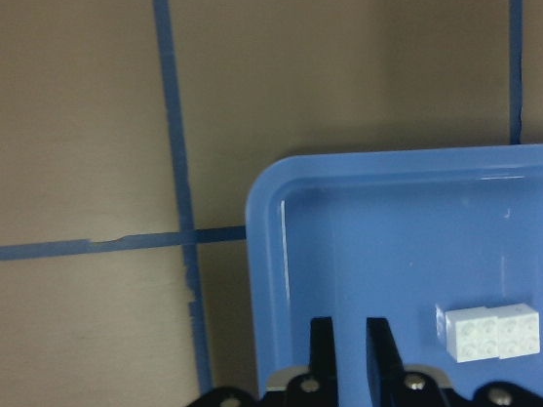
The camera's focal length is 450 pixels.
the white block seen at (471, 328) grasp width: 3.7 cm
